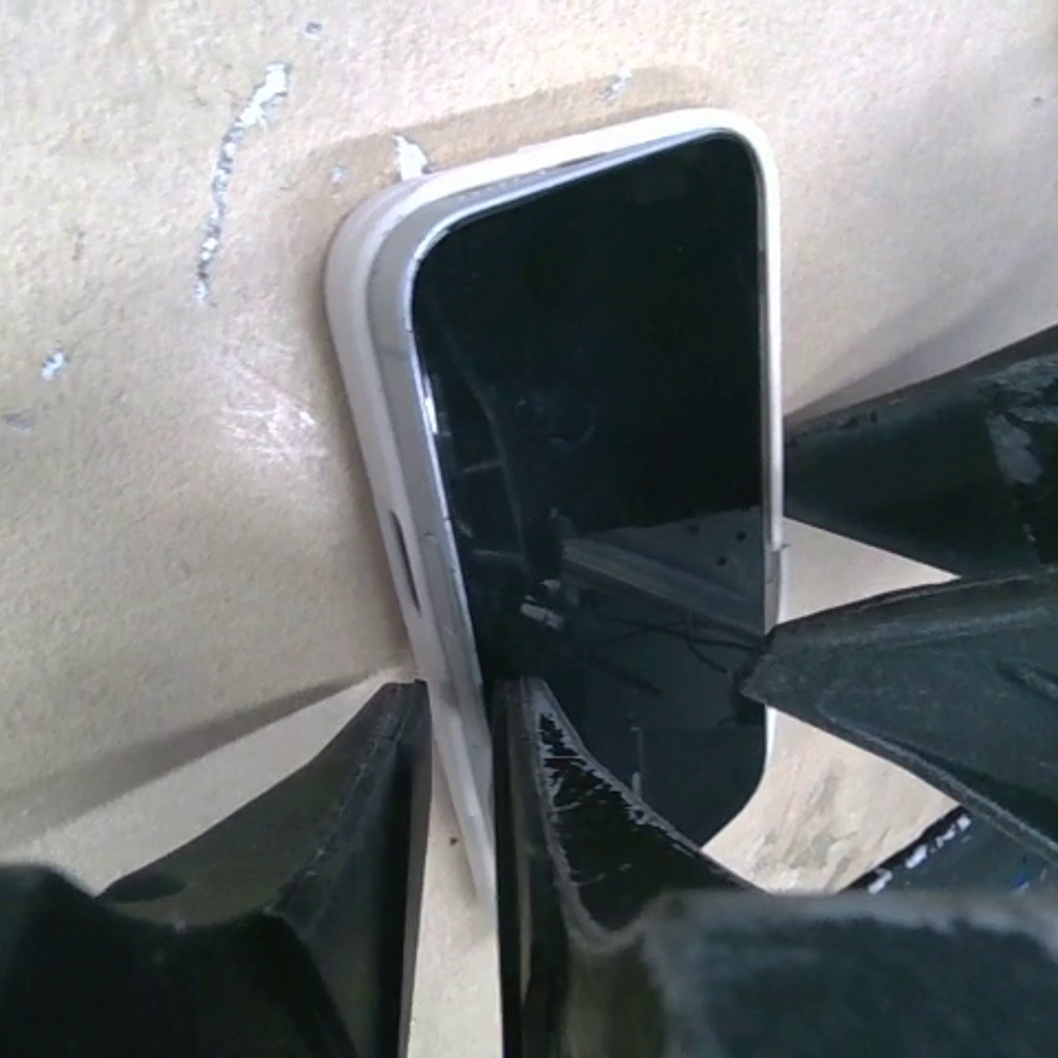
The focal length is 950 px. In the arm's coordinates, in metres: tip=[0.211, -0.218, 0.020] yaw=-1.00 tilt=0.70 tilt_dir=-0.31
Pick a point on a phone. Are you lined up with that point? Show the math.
Phone: at (549, 276)
Spot straight below the gripper: (414, 652)
Error right in the picture ≈ 0.014 m
Error up in the picture ≈ 0.062 m
Picture right, in the arm's axes = (cos(yaw), sin(yaw)) = (cos(-1.00), sin(-1.00)) = (0.540, -0.841)
Picture up, in the arm's axes = (-sin(yaw), cos(yaw)) = (0.841, 0.540)
Move = error right × picture right + error up × picture up = 0.014 × (0.540, -0.841) + 0.062 × (0.841, 0.540) = (0.060, 0.022) m
Target = tip + move = (0.211, -0.218) + (0.060, 0.022) = (0.271, -0.196) m
Length of the move = √(0.060² + 0.022²) = 0.064 m
Lined up (within 0.02 m)? 0.064 ≥ 0.02, so no
